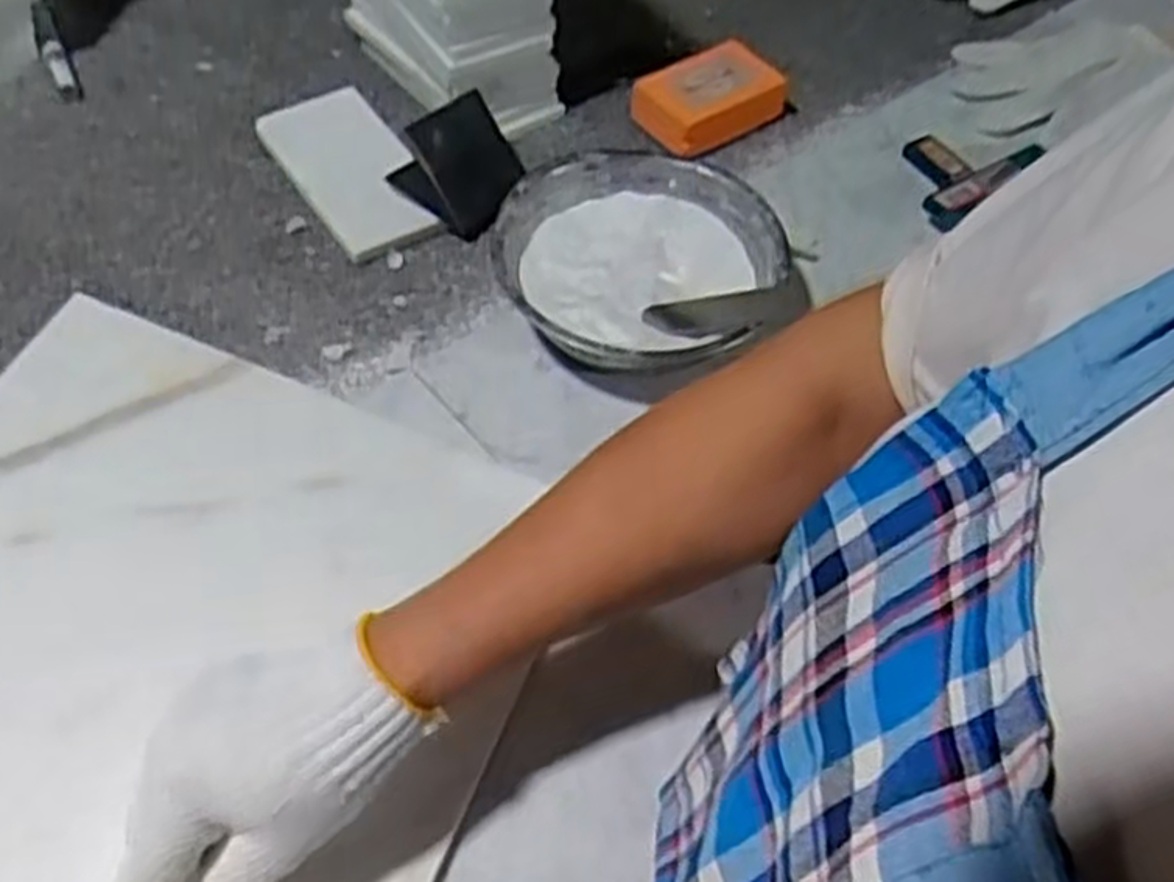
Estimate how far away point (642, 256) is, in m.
0.65
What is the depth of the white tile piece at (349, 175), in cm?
76.1
